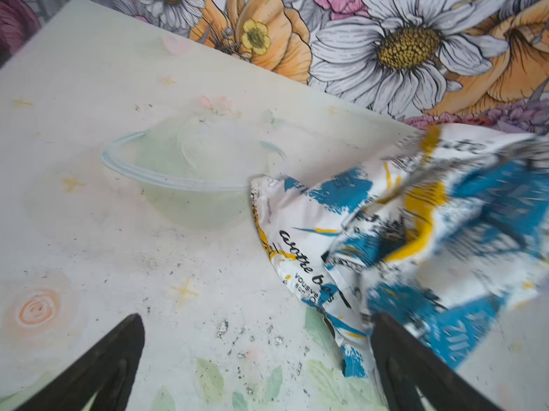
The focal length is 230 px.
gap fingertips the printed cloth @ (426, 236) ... 9 inches
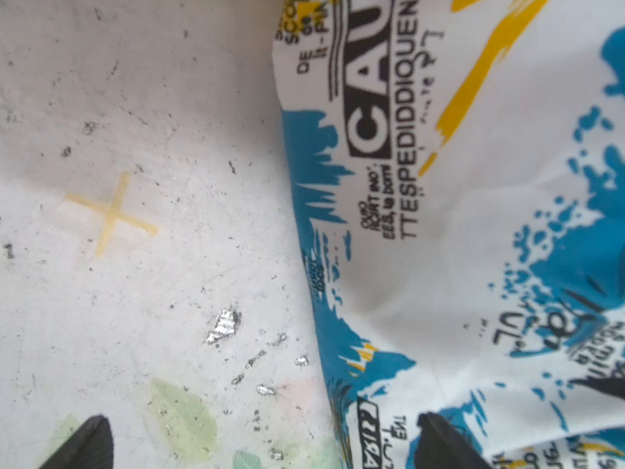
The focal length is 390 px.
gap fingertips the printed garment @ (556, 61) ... 4 inches
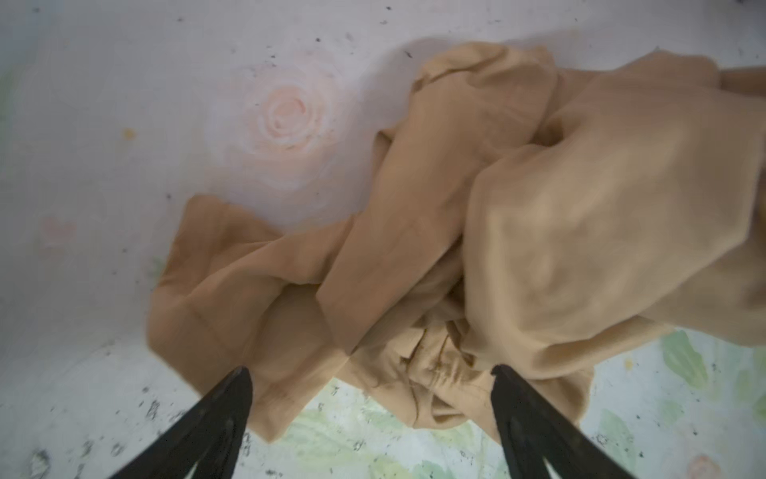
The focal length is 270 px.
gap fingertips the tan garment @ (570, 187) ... 4 inches
